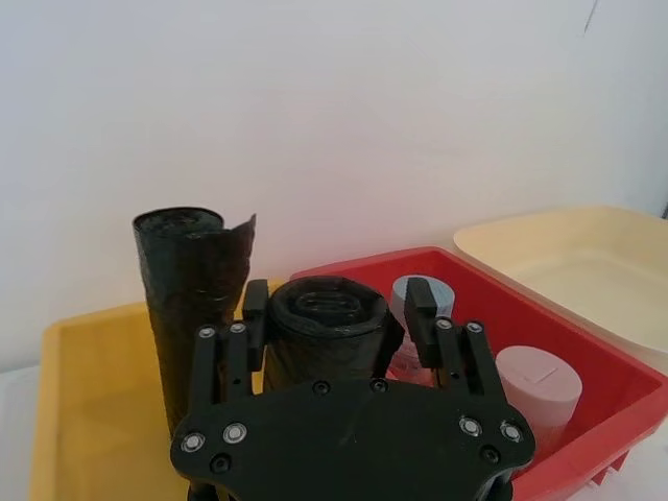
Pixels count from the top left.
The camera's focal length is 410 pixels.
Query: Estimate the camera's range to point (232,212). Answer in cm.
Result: about 39.3 centimetres
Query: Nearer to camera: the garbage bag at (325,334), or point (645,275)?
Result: the garbage bag at (325,334)
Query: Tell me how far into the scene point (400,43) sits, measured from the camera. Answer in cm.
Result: about 39.6 centimetres
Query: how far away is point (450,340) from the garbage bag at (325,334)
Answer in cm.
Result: about 4.8 centimetres
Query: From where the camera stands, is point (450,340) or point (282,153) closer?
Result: point (450,340)
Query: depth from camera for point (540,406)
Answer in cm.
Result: about 24.8 centimetres
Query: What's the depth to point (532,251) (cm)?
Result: about 60.0 centimetres
